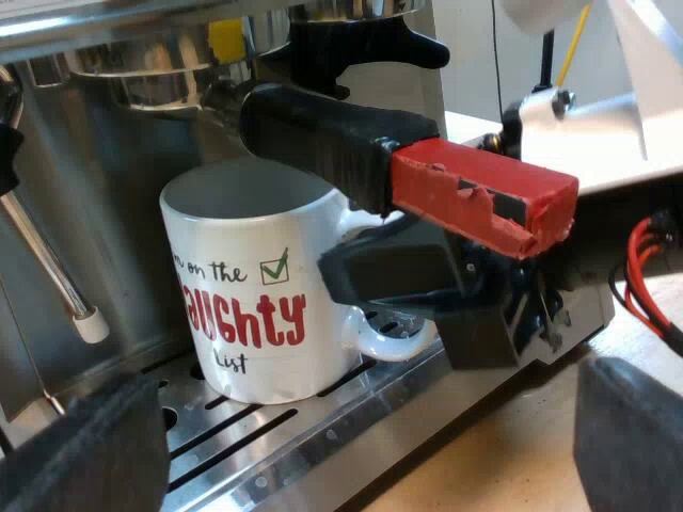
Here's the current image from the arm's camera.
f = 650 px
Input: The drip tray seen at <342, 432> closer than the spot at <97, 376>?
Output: yes
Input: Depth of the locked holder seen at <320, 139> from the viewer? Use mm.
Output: about 193mm
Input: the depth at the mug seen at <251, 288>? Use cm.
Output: about 27.7cm
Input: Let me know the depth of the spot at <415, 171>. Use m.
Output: about 0.169m
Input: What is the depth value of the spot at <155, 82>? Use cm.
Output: about 22.9cm
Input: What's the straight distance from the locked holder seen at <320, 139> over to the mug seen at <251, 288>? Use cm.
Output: about 10.2cm
